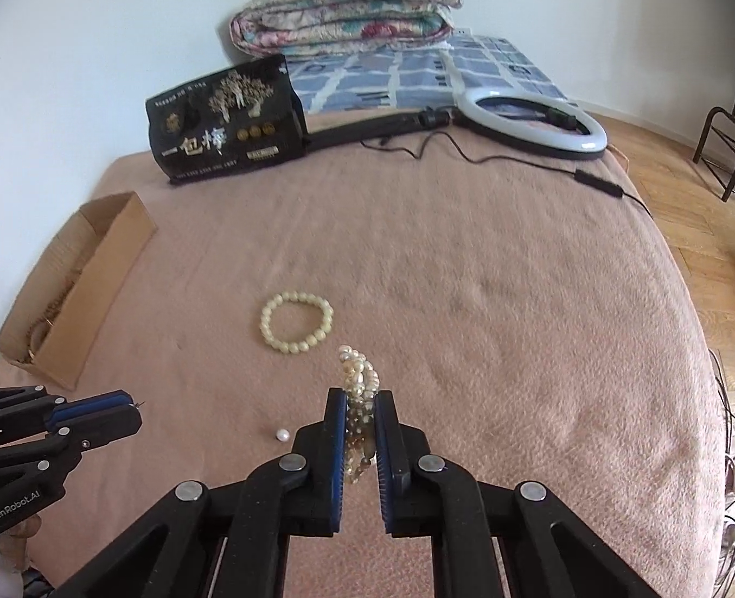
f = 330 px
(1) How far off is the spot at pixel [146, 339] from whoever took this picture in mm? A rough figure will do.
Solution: 270 mm
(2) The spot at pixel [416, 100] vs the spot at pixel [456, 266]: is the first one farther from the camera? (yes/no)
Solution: yes
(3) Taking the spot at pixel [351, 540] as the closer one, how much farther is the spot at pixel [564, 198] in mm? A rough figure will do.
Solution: 157 mm
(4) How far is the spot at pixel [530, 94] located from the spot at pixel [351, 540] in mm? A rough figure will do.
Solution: 713 mm
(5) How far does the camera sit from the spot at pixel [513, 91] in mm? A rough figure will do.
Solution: 500 mm
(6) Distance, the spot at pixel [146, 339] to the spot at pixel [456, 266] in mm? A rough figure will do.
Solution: 297 mm
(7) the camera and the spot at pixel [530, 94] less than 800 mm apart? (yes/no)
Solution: yes
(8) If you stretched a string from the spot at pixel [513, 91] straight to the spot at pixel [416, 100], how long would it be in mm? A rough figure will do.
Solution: 190 mm
